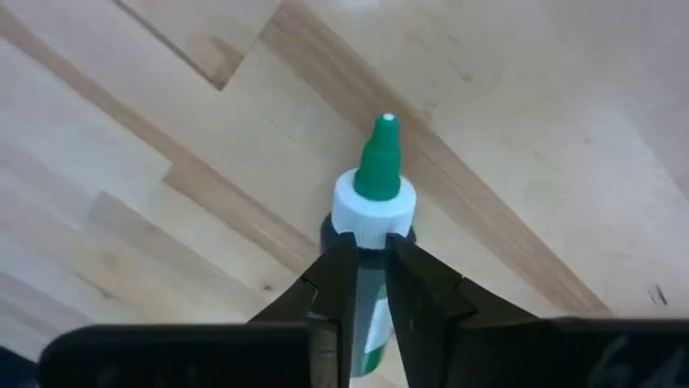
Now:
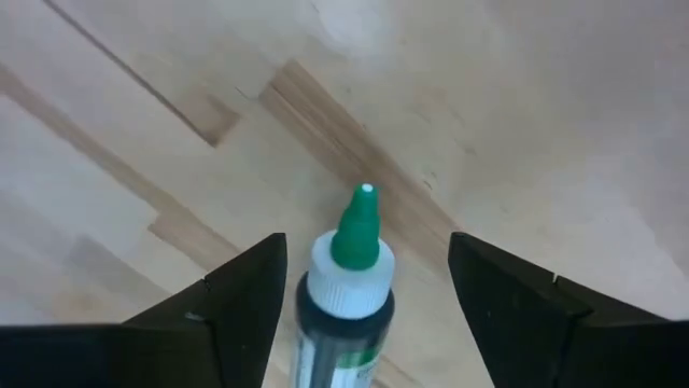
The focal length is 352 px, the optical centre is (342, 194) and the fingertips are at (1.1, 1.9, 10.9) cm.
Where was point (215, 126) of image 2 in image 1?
[219, 68]
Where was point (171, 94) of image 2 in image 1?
[175, 36]
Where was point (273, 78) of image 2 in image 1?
[274, 13]
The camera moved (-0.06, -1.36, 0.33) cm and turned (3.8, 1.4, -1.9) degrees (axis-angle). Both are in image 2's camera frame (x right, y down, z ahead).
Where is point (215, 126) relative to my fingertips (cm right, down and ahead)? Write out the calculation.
In image 1: (219, 68)
Lens distortion: small
Without the rotation = (219, 68) rotated by (-3.8, -1.4, 1.9) degrees = (216, 89)
Parallax in y = 89 − 126 = -37 px
Pixels from centre = 89 − 194 = -105 px
Depth = (focal length × move down − pixels from centre × move ahead) / parallax = (352 × (-1.36) − (-105) × 0.33) / (-37) = (-478.72 − (-34.65)) / (-37) = -444.07 / (-37) = 12.0 cm
Right of the camera = (x − centre x) × depth / focal length = (215 − 342) × 12.0 / 352 = -4.3 cm
Down from the camera = (y − centre y) × depth / focal length = (126 − 194) × 12.0 / 352 = -2.3 cm
From the fingertips = (right, down, depth) − fingertips = (-4.3, -2.3, 12.0) − (1.1, 1.9, 10.9) = (-5.4, -4.2, 1.1) cm
Would closing now pinch that exact spot? no
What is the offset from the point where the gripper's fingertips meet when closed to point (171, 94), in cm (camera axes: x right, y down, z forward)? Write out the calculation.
In image 1: (175, 36)
Lens distortion: small
Without the rotation = (175, 36) rotated by (-3.8, -1.4, 1.9) degrees = (174, 56)
Parallax in y = 56 − 94 = -38 px
Pixels from centre = 56 − 194 = -138 px
Depth = (focal length × move down − pixels from centre × move ahead) / parallax = (352 × (-1.36) − (-138) × 0.33) / (-38) = (-478.72 − (-45.54)) / (-38) = -433.18 / (-38) = 11.4 cm
Right of the camera = (x − centre x) × depth / focal length = (171 − 342) × 11.4 / 352 = -5.5 cm
Down from the camera = (y − centre y) × depth / focal length = (94 − 194) × 11.4 / 352 = -3.2 cm
From the fingertips = (right, down, depth) − fingertips = (-5.5, -3.2, 11.4) − (1.1, 1.9, 10.9) = (-6.6, -5.1, 0.5) cm
Would closing now pinch that exact spot? no
